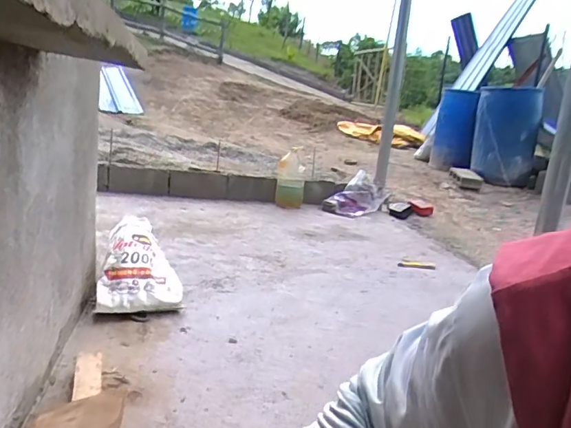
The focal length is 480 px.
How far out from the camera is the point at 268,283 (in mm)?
1792

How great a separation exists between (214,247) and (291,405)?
1.125m

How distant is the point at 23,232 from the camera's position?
0.884 meters

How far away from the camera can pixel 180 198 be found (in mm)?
2721

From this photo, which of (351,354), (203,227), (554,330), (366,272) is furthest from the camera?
(203,227)

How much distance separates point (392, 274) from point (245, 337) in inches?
33.77

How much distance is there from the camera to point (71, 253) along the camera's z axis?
1.224 metres

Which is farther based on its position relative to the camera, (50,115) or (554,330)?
(50,115)

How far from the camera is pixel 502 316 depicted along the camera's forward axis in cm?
21.5

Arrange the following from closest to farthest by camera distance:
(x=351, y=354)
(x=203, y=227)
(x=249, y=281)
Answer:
(x=351, y=354)
(x=249, y=281)
(x=203, y=227)

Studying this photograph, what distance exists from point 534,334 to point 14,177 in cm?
84.1

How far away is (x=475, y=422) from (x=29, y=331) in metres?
0.925

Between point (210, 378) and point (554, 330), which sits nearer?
point (554, 330)

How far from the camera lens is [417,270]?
2.105 metres

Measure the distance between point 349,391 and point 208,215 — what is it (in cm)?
230.5

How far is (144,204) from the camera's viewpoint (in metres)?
2.577

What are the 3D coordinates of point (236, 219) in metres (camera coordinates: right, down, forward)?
(-0.270, 0.032, 2.614)

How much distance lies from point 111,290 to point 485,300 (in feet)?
4.303

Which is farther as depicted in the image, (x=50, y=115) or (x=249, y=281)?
(x=249, y=281)

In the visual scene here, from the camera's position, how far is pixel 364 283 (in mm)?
1891

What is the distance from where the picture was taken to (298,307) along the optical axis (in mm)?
1594

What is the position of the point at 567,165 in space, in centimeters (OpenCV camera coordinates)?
(101.4, -17.5, 171.7)

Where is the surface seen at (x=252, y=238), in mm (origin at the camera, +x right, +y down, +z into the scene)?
(-157, 118, 2296)
